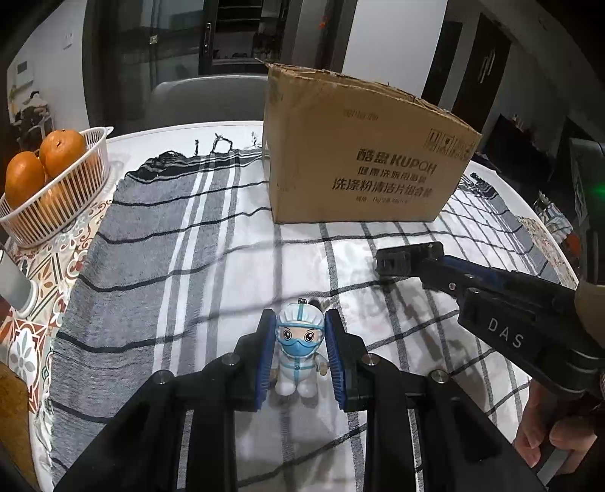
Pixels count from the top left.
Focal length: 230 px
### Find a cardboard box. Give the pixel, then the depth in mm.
(x=362, y=159), 195 mm

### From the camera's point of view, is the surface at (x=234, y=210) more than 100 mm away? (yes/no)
yes

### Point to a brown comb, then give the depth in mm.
not visible

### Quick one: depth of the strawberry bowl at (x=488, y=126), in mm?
can't see any strawberry bowl

